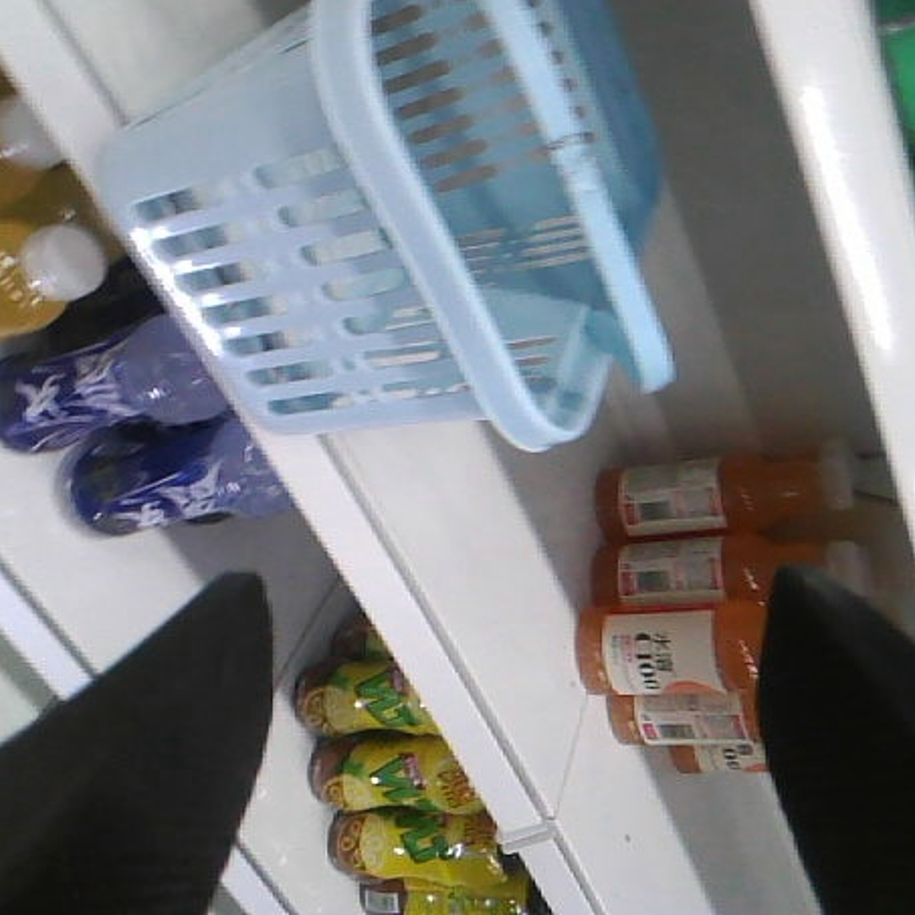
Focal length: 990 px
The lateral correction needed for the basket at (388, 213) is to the left.
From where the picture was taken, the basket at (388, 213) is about 305 millimeters away.
